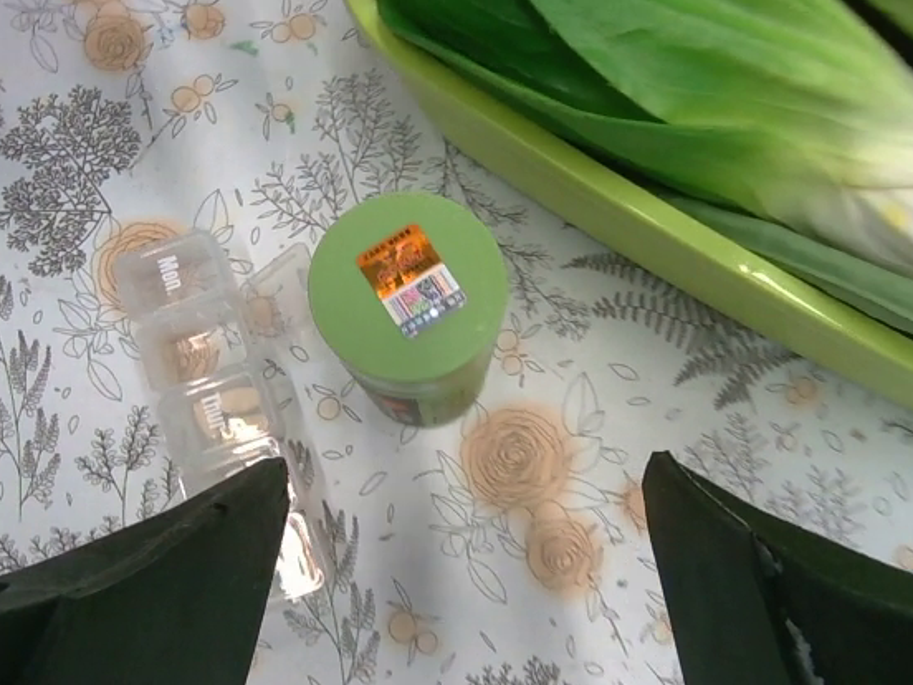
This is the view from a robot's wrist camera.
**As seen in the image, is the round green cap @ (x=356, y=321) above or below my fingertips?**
Above.

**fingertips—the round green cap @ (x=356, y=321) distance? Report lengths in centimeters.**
Roughly 4.6 cm.

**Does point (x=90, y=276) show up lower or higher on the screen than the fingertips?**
Higher.

